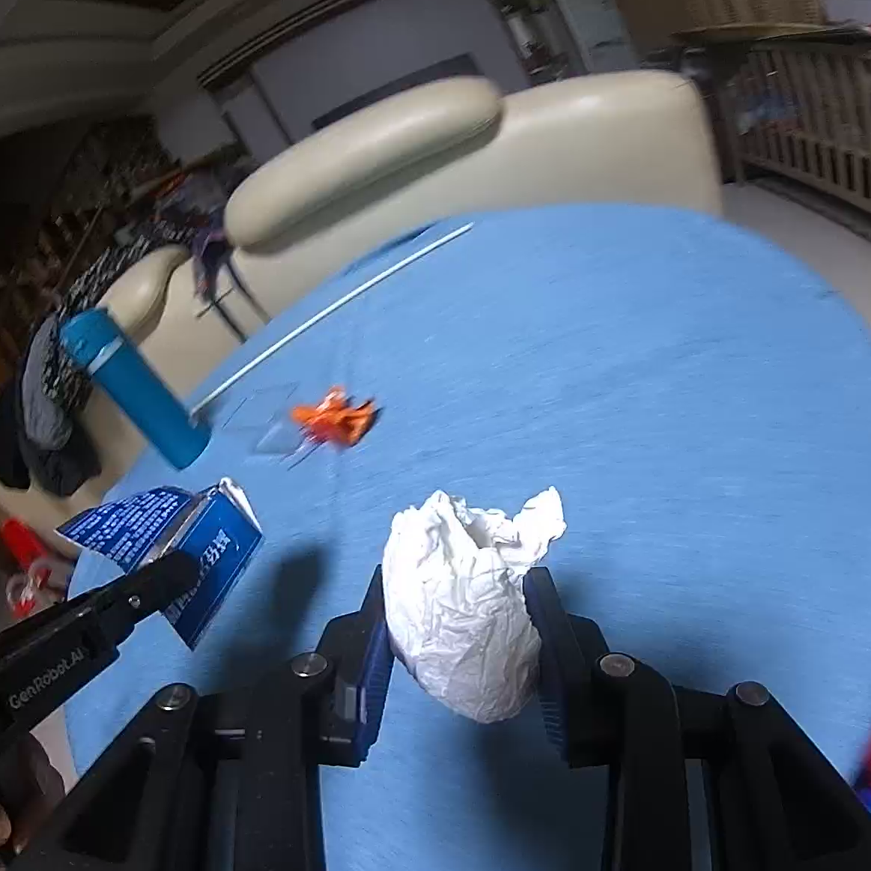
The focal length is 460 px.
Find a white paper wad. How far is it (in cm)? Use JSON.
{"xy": [475, 601], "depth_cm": 9.1}
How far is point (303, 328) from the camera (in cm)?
62.3
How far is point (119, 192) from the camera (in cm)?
266.3
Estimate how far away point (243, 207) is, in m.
0.657
